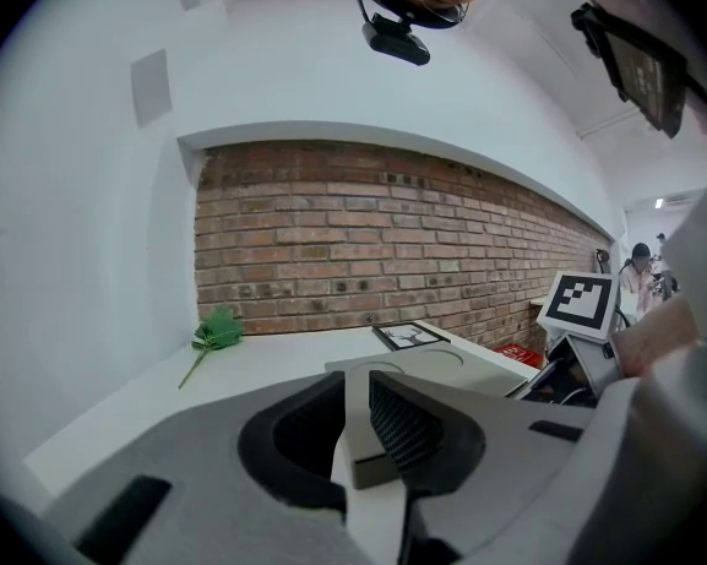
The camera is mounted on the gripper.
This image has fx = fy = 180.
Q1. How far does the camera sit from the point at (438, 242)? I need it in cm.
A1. 70.1 cm.

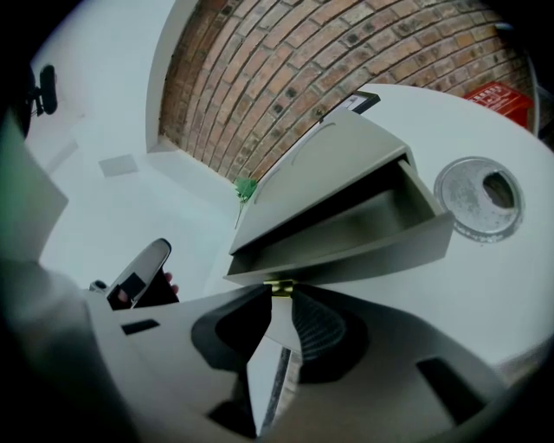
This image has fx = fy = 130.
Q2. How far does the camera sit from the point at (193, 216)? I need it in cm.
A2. 69.6 cm.

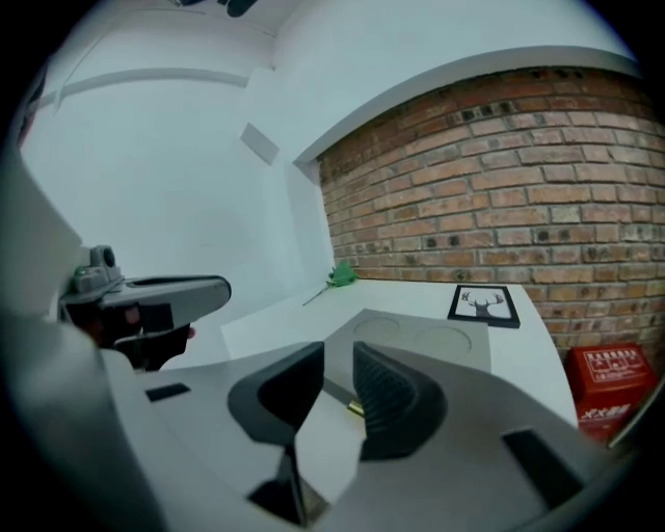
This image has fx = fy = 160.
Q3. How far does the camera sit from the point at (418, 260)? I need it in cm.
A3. 54.8 cm.

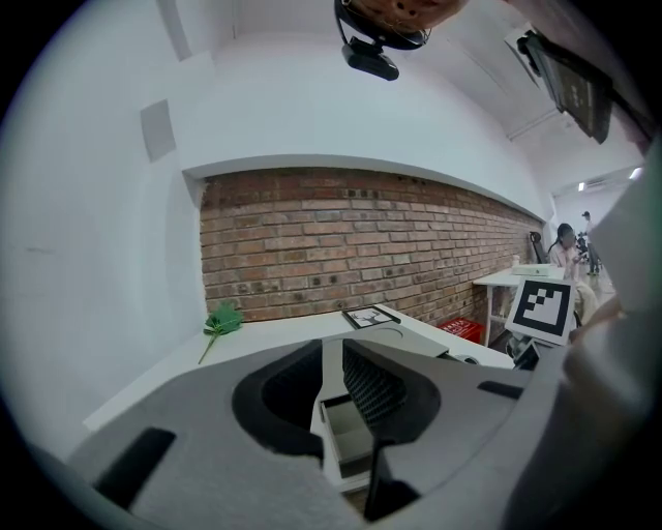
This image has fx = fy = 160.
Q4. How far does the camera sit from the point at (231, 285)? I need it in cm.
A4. 60.6 cm.

